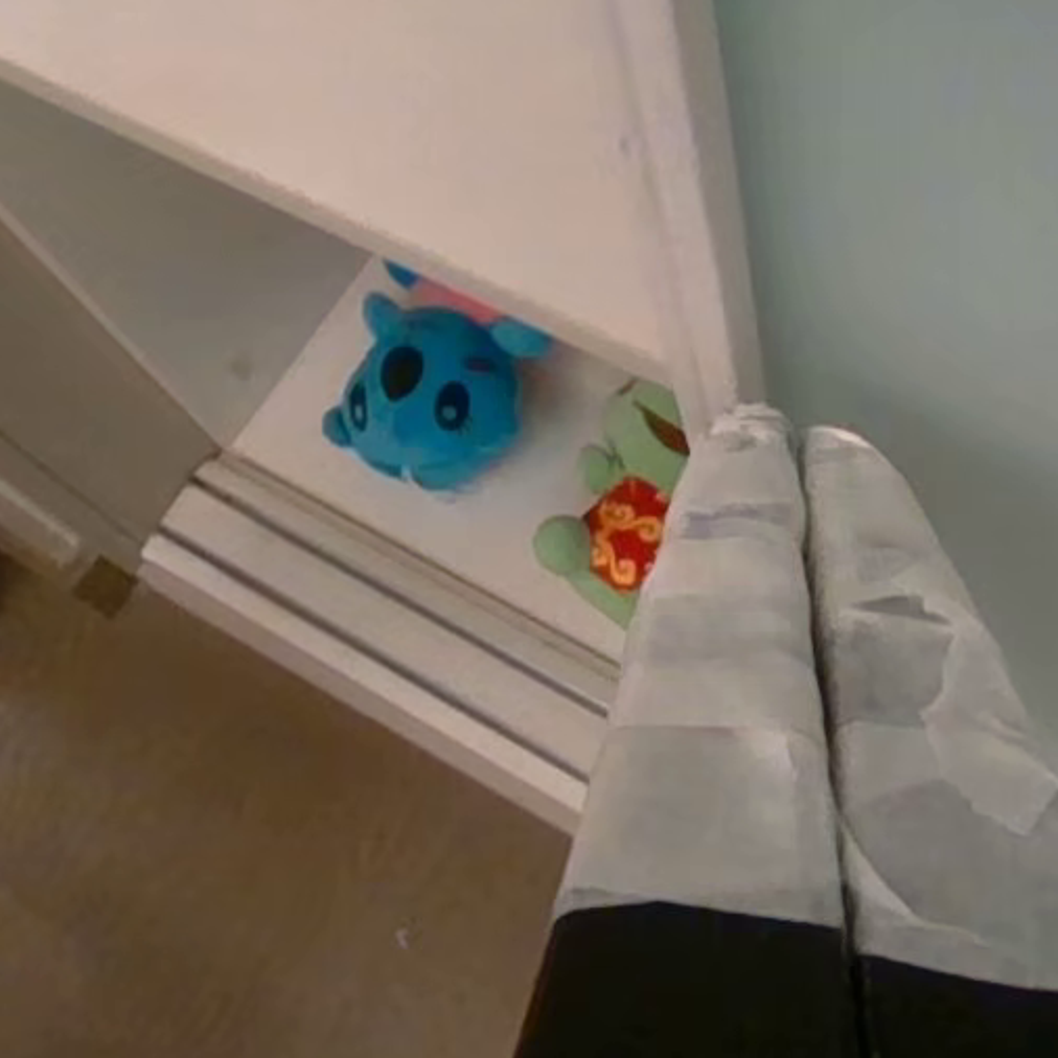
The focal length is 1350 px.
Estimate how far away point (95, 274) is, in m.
0.809
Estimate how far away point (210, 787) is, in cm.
98.3
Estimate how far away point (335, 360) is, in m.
1.010
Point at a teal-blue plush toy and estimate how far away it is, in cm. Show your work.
Location: (419, 419)
Edges: (364, 360), (517, 416)
Size in pixels = √((517 − 364)² + (416 − 360)²) = 163 px
Physical size ≈ 11.3 cm
Distance = focal length × physical size ÷ size in pixels = 1350 × 11.3 ÷ 163 = 93.6 cm
